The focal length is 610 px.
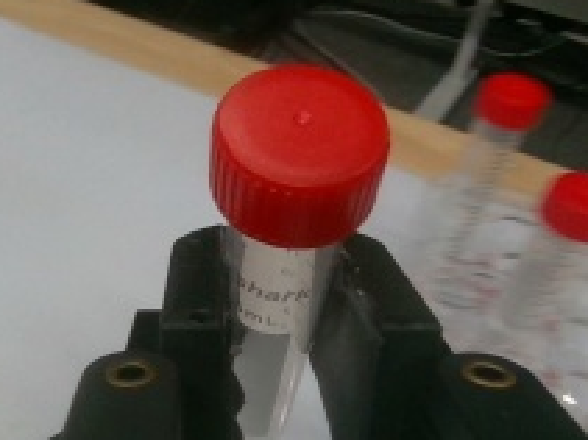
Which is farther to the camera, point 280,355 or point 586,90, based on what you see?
point 586,90

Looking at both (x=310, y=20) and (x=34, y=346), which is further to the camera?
(x=310, y=20)

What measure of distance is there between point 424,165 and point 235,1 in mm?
1283

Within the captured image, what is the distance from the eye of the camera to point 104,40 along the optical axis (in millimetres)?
511

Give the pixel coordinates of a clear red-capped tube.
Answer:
(294, 260)

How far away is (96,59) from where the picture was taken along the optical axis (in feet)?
1.47

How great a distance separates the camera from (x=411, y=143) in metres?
0.45

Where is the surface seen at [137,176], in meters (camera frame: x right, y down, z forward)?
(-0.094, -0.026, 0.355)

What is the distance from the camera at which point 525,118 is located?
0.727ft

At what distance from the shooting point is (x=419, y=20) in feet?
6.59

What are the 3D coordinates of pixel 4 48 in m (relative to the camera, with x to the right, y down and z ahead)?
(-0.221, -0.131, 0.443)

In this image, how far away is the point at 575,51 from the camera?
1.97 m

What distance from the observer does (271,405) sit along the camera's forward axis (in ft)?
0.32

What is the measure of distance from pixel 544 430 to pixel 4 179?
1.115 ft

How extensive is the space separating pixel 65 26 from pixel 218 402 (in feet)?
1.72

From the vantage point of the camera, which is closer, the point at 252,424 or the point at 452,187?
the point at 252,424

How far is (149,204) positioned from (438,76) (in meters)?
1.57

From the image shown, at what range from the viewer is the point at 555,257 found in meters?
0.19
